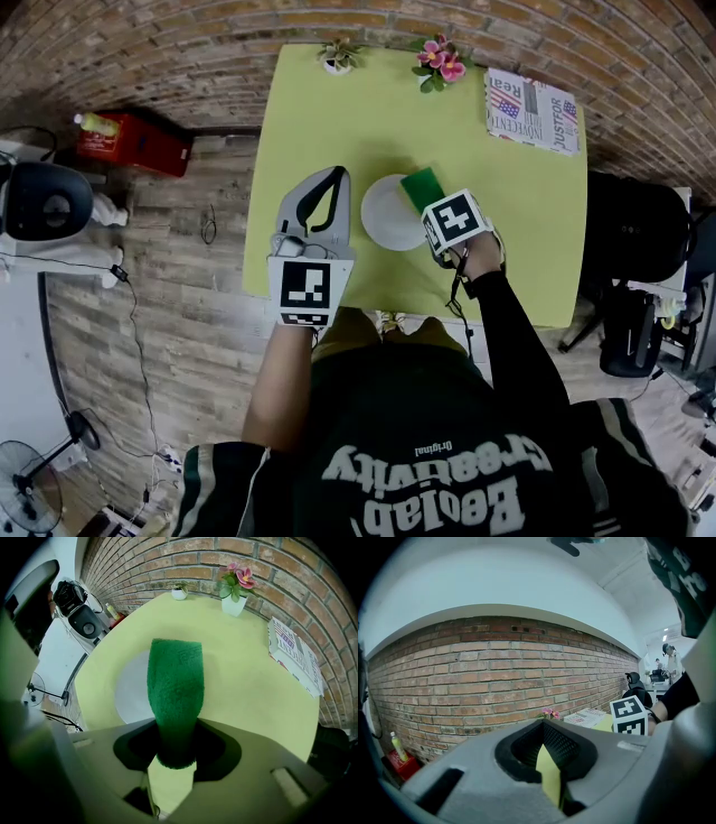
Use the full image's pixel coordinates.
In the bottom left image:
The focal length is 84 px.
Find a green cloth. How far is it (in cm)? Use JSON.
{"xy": [174, 682], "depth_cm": 7.0}
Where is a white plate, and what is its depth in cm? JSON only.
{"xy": [129, 696], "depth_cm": 14.8}
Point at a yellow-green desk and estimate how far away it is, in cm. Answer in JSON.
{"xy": [251, 688], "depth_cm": 12.9}
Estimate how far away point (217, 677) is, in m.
0.145
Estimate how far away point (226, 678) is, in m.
0.142
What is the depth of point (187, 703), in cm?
7.2
